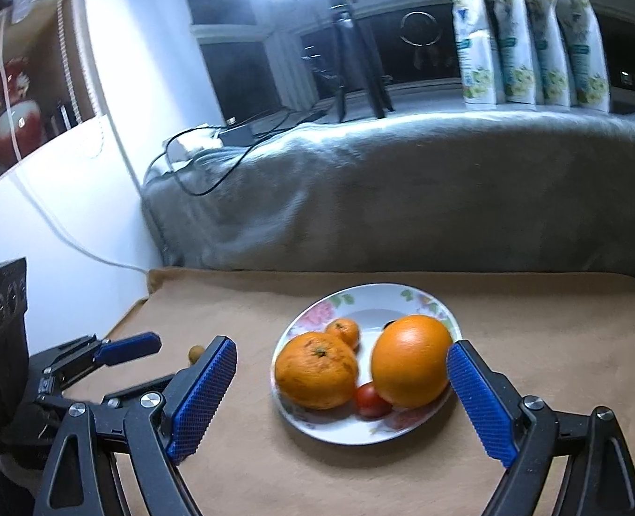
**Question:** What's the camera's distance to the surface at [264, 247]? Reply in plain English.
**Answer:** Maybe 38 cm.

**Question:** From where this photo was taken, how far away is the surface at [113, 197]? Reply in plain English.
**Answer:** About 46 cm.

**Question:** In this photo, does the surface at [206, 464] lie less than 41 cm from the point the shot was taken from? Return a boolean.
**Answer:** True

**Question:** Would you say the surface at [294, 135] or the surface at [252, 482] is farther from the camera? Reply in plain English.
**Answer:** The surface at [294, 135] is deeper.

